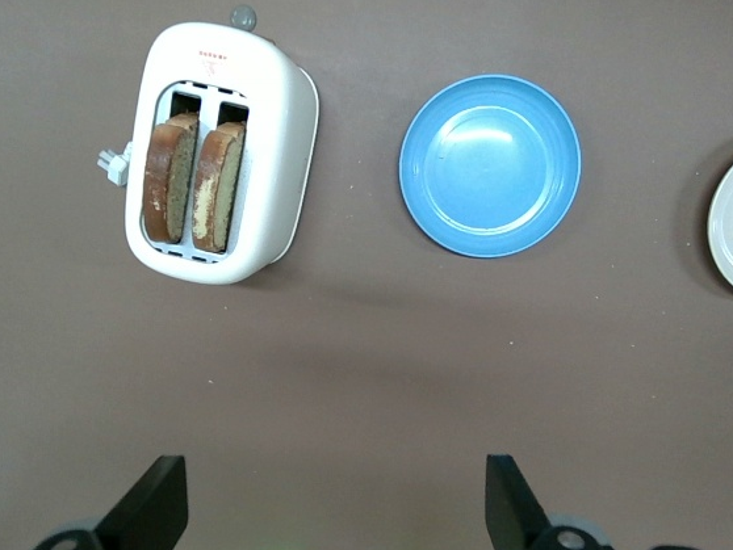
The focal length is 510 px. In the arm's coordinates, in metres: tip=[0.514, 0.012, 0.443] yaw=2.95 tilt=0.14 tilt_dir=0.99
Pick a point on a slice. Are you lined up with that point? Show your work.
Slice: pixel (171, 143)
Spot straight below the gripper: (381, 242)
Gap right in the image ≈ -0.148 m
Gap up in the image ≈ 0.110 m
Image right, in the arm's axes = (cos(yaw), sin(yaw)) = (cos(2.95), sin(2.95)) = (-0.982, 0.190)
Image up, in the arm's axes = (-sin(yaw), cos(yaw)) = (-0.190, -0.982)
Move = gap right · image right + gap up · image up = -0.148 · (-0.982, 0.190) + 0.110 · (-0.190, -0.982) = (0.124, -0.136) m
Goal = tip + move = (0.514, 0.012) + (0.124, -0.136) = (0.638, -0.124) m
Length of the move = √(0.124² + (-0.136)²) = 0.184 m
Lined up (within 0.02 m)? 0.184 ≥ 0.02, so no
